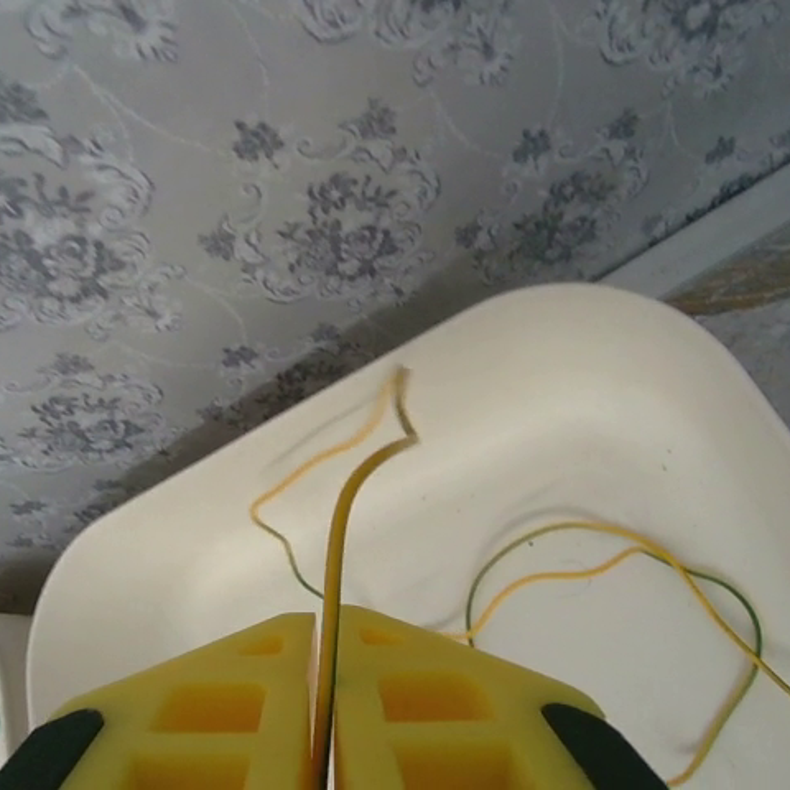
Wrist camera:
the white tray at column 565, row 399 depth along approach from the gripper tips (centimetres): 13.0
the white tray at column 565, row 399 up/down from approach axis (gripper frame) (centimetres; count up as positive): -2.3
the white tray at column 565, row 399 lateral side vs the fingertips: right
